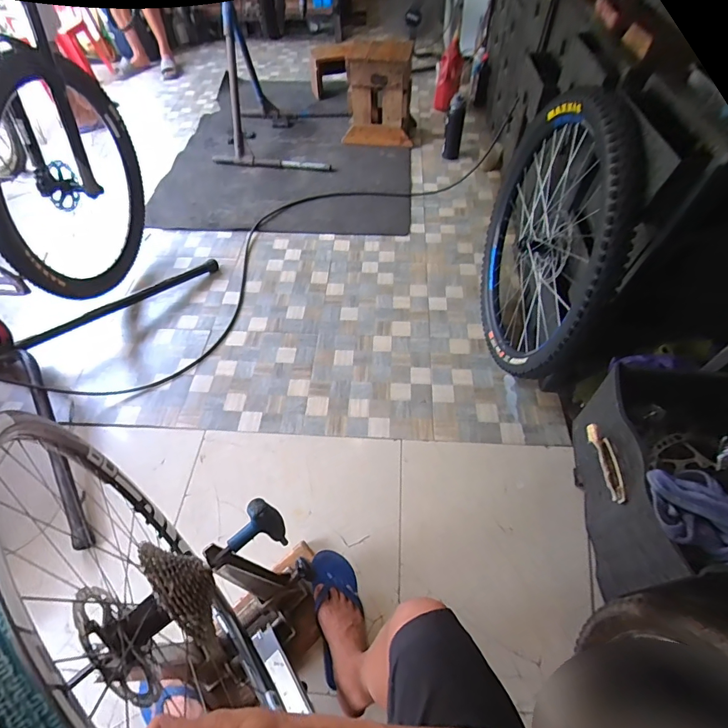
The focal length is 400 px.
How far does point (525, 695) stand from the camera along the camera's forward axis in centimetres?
81.7

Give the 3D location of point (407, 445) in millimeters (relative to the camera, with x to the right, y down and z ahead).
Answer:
(125, 236, 1159)

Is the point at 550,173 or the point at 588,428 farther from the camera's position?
the point at 550,173

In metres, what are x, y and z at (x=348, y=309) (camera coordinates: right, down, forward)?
(-0.060, -0.204, 1.509)

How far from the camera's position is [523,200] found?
128.6 cm

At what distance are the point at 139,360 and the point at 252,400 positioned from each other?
46.8cm

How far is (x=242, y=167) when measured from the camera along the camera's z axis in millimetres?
2050

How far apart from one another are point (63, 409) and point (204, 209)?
1073 millimetres

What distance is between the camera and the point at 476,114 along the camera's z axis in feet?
7.976

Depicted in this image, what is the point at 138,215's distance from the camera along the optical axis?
1.595m

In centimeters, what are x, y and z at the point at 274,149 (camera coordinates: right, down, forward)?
(-47.9, -114.4, 213.9)

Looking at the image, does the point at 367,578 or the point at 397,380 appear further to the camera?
the point at 397,380

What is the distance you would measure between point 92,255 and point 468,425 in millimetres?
1482

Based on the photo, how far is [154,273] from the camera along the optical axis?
1637 millimetres

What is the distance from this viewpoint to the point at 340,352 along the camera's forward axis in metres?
1.383

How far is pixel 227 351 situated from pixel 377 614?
3.040 feet

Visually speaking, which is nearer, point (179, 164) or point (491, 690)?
point (491, 690)

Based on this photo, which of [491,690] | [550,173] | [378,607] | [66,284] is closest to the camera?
[491,690]

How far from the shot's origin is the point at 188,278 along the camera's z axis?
1.607 m

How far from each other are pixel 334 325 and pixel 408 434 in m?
0.491

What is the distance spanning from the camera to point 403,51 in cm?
184.4

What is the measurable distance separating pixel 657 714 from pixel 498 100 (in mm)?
2449

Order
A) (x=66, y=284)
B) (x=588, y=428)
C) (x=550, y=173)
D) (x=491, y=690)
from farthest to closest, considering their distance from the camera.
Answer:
(x=66, y=284) → (x=550, y=173) → (x=588, y=428) → (x=491, y=690)
